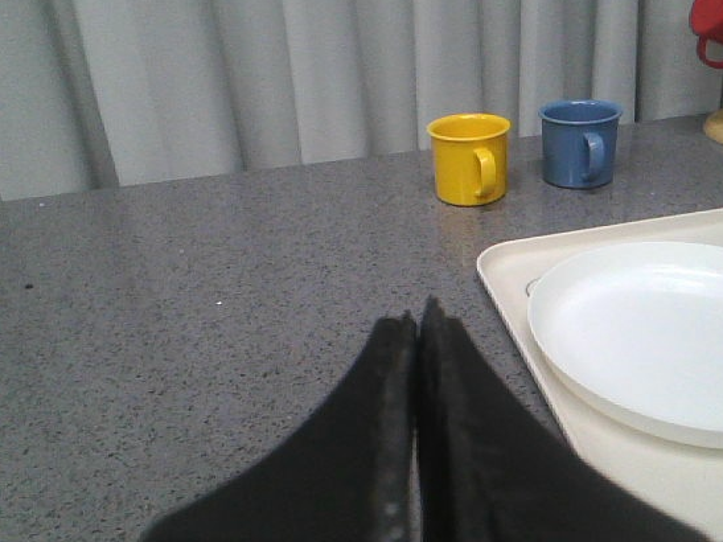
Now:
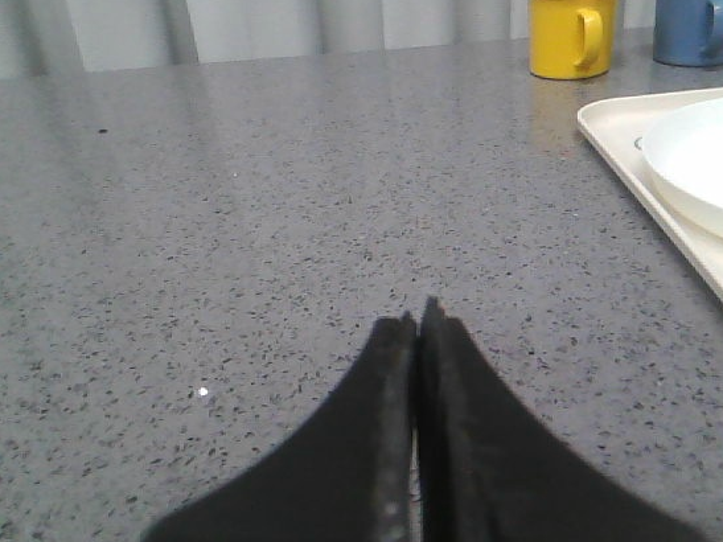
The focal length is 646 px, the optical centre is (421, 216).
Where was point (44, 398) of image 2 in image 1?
out of view
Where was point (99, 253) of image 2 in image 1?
[40, 451]
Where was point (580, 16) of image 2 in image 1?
[476, 156]
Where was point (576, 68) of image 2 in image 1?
[476, 197]
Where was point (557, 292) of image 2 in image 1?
hidden
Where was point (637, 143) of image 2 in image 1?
[528, 289]
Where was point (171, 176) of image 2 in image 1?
[101, 344]
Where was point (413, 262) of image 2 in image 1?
hidden
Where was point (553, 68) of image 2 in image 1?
[456, 196]
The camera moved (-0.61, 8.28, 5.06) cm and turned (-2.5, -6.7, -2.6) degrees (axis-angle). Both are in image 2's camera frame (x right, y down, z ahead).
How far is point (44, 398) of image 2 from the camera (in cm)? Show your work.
Same point in image 1: out of view, so can't triangulate
Depth by eye ≈ 22.8 cm
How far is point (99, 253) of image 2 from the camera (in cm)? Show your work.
Same point in image 1: (40, 451)
Lens distortion: small
With the camera's turn undone = (40, 451) rotated by (2.5, 6.7, 2.6) degrees = (131, 392)
Parallax in y = 392 - 253 = 139 px
Pixels from centre = 392 - 216 = 176 px
Depth = (focal length · move down - pixels from centre · move ahead) / parallax = (646 · 8.28 - 176 · 5.06) / 139 = (5348.88 - 890.56) / 139 = 4458.32 / 139 = 32.1 cm
